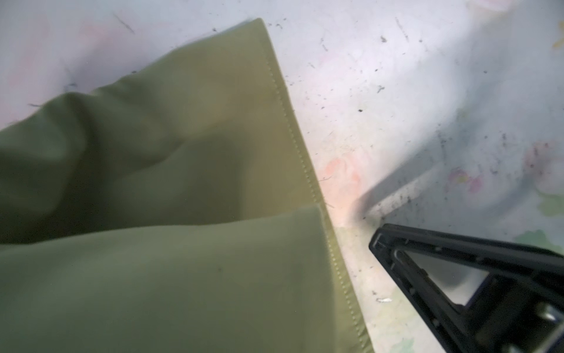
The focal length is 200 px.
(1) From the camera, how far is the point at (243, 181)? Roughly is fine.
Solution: It's 13 centimeters away.
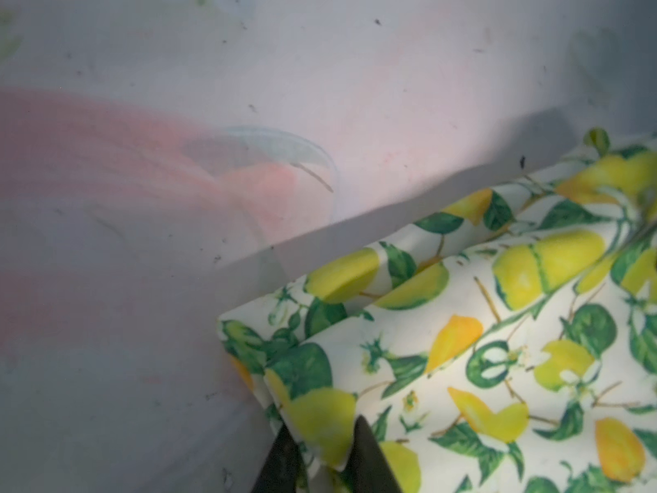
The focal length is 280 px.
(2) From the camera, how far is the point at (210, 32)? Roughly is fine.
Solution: It's 11 centimeters away.
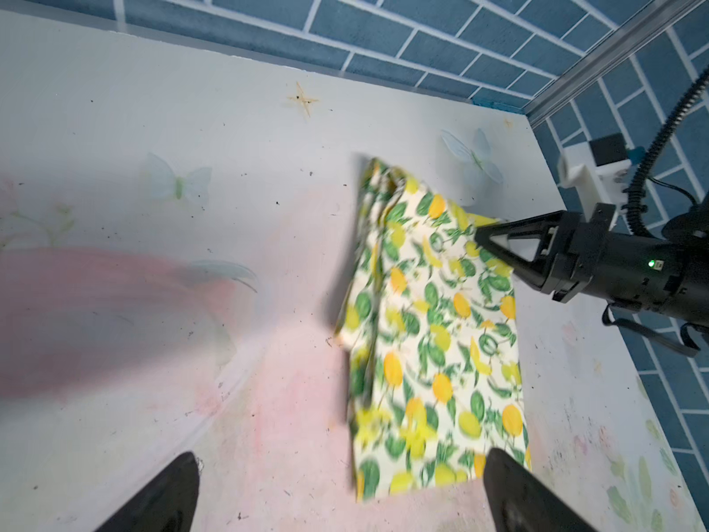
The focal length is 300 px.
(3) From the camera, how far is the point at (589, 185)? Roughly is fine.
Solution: It's 29 centimeters away.
